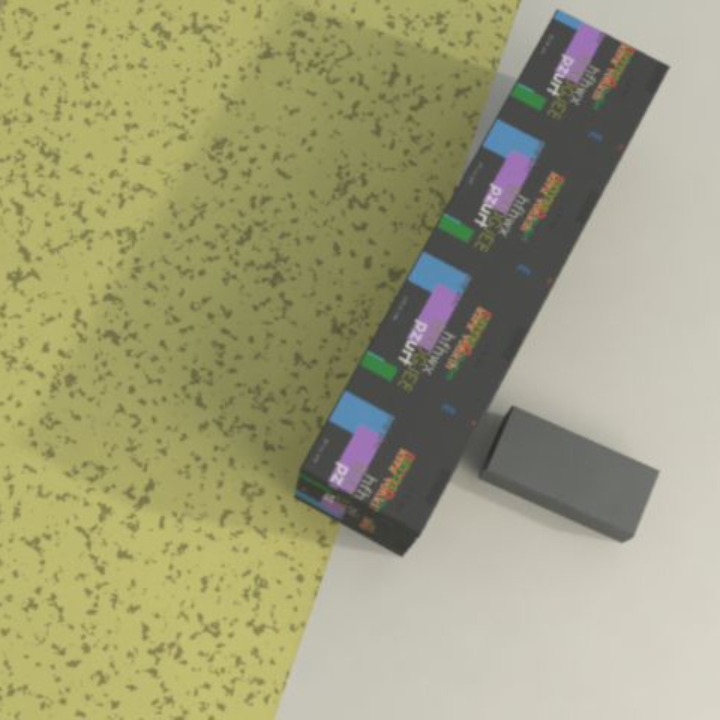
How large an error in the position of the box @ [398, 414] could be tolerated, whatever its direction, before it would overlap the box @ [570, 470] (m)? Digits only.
0.01
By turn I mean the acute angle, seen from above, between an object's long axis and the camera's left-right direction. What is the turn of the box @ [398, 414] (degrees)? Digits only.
62
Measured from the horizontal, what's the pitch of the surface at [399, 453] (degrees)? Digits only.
0
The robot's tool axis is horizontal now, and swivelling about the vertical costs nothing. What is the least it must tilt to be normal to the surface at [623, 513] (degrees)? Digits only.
90
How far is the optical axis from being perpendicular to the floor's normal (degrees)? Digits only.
75
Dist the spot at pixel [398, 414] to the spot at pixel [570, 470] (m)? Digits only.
0.09
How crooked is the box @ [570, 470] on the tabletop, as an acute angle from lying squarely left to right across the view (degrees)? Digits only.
24
